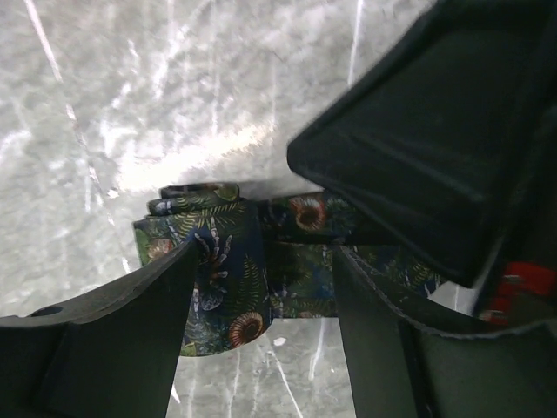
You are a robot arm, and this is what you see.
[INFO] spatial distance pixel (36, 255) to pixel (255, 329) (centimetres): 17.7
[INFO] pixel (408, 209) / pixel (480, 255) distance (centimetres): 2.4
[INFO] range pixel (230, 218) to pixel (198, 60) (centimetres): 10.3
[INFO] farther-by pixel (255, 329) vs pixel (480, 255) (centimetres): 8.0
